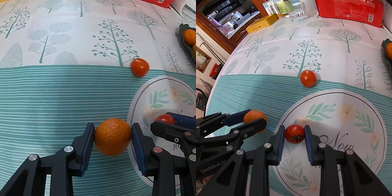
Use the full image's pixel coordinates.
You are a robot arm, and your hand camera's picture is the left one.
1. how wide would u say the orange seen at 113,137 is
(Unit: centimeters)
approx. 3.4 centimeters
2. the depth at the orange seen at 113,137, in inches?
approx. 4.0 inches
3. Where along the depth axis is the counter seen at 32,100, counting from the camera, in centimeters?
approx. 13.5 centimeters
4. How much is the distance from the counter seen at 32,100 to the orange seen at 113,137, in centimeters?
approx. 11.3 centimeters
